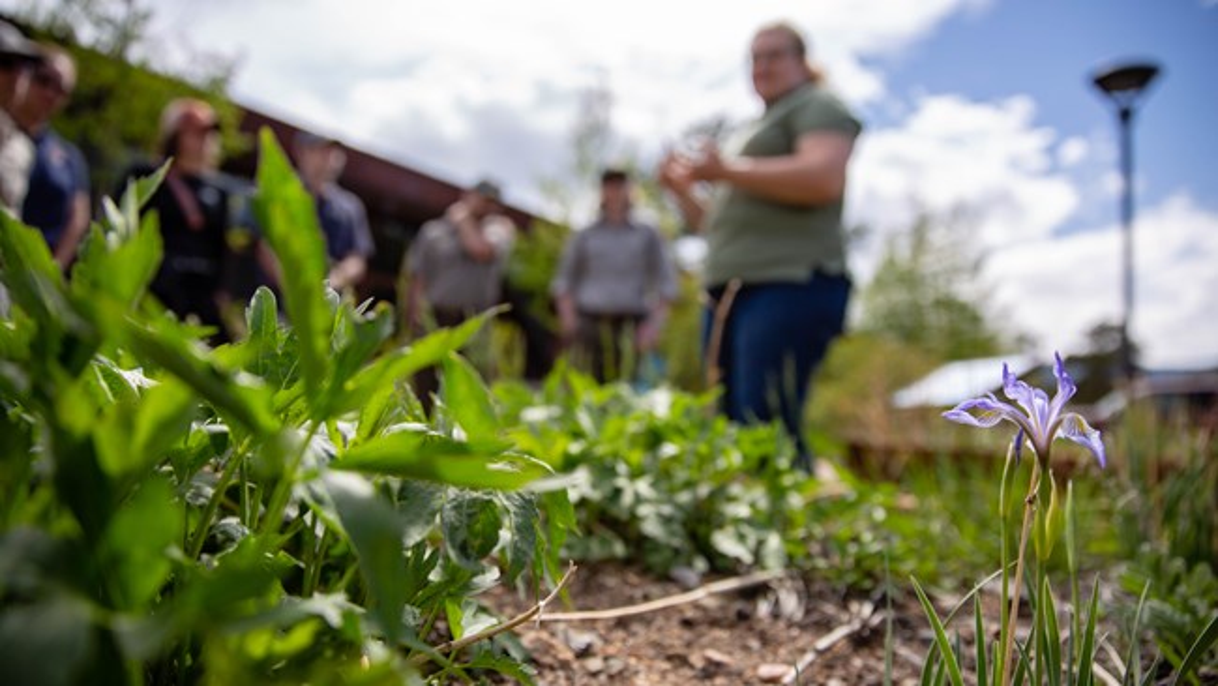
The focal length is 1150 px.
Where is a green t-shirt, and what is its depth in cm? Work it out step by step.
Location: (771, 222)
Opposite edges: (754, 282), (814, 85)
Span in the image = √((814 - 754)² + (282 - 85)²) = 206 px
Actual span ≈ 68.1 cm
Depth = focal length · actual span / span in the image = 1150 · 68.1 / 206 = 380.2 cm
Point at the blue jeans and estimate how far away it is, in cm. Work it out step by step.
Location: (776, 349)
Opposite edges: (748, 422), (814, 274)
Span in the image = √((814 - 748)² + (422 - 274)²) = 162 px
Actual span ≈ 53.9 cm
Depth = focal length · actual span / span in the image = 1150 · 53.9 / 162 = 382.6 cm
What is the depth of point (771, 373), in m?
3.822
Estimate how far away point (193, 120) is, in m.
4.603
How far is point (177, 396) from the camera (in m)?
1.452
